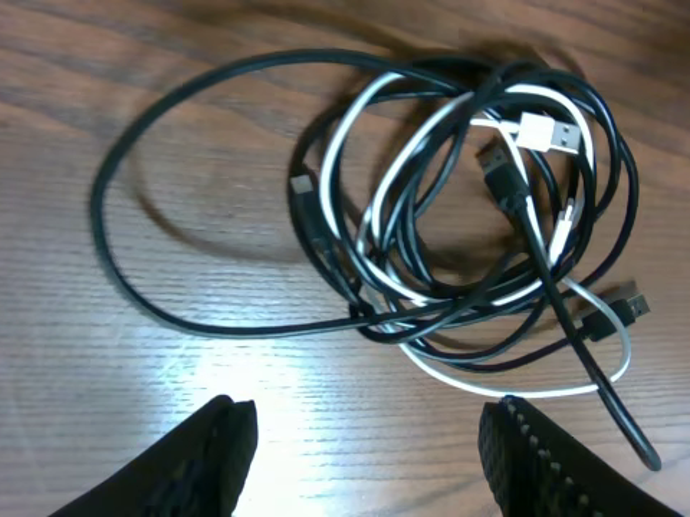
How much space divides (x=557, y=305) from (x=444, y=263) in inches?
2.24

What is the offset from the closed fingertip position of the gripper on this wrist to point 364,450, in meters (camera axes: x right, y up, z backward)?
(0.006, -0.069, -0.155)

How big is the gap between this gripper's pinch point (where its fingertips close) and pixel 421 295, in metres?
0.121

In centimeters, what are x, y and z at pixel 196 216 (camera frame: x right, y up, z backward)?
(-6.0, 1.7, -19.4)

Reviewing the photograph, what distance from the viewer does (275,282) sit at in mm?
210

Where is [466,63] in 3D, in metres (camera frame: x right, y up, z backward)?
(0.052, 0.083, -0.195)

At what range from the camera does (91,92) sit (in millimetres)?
173

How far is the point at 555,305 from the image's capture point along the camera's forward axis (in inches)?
8.61

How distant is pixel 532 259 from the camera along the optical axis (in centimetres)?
21.5

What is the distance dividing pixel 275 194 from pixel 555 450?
0.153m

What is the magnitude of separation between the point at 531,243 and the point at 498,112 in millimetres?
61

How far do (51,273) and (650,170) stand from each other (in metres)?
0.291

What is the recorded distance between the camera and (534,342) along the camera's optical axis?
25.8cm

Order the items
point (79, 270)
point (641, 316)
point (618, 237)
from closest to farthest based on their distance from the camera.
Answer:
1. point (79, 270)
2. point (618, 237)
3. point (641, 316)

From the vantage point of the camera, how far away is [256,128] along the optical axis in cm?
18.9

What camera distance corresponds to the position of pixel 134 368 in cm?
20.6

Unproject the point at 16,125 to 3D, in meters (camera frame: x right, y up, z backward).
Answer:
(-0.116, 0.047, -0.170)

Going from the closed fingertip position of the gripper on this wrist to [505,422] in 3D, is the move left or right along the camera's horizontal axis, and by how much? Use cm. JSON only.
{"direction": "right", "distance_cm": 2.7}

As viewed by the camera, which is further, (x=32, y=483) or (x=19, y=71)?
(x=32, y=483)

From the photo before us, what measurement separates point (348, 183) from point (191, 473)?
0.149 m

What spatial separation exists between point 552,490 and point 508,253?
168 mm

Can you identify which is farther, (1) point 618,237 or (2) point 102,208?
(1) point 618,237

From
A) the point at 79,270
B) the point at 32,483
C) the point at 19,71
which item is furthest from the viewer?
the point at 32,483

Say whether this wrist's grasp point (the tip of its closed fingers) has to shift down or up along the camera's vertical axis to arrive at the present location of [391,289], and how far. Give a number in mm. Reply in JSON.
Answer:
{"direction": "up", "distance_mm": 20}

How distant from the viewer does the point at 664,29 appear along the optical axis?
0.725ft

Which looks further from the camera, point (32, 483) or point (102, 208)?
point (32, 483)

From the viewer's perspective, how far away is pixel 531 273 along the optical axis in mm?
221
